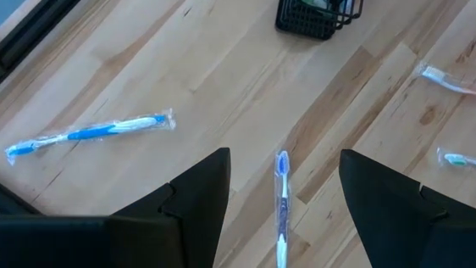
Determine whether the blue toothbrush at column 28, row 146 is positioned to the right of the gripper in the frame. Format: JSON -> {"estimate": false}
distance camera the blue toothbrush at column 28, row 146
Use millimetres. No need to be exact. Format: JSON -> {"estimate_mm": 331}
